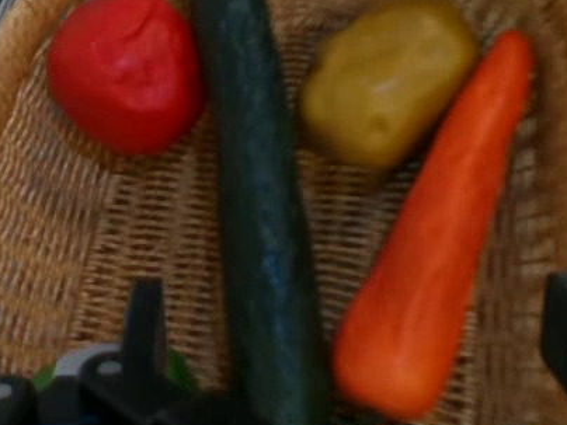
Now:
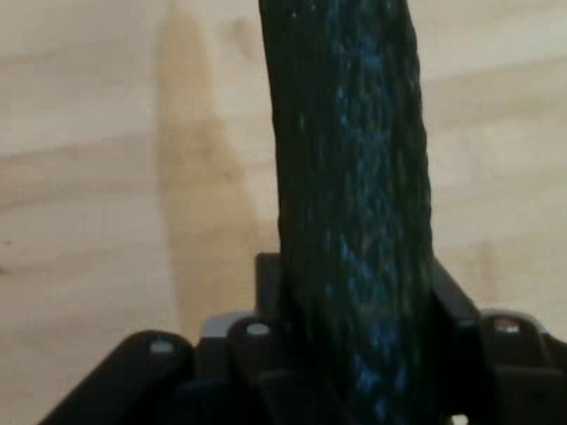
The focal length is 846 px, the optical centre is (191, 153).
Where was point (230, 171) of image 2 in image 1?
out of view
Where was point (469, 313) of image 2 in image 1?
on the gripper
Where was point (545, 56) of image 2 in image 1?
out of view
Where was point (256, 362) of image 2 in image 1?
on the gripper
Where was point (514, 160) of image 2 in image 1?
out of view
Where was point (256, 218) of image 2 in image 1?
out of view
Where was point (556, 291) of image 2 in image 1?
out of view
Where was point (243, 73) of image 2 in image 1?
out of view
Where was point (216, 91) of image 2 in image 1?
out of view
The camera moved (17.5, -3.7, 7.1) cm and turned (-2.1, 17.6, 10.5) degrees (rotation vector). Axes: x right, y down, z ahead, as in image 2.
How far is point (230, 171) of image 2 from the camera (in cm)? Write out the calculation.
Match in image 1: out of view, so can't triangulate
Depth by eye ≈ 33.8 cm
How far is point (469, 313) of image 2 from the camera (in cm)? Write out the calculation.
Match in image 1: it moves with the camera, so can't triangulate
Depth by eye ≈ 14.3 cm
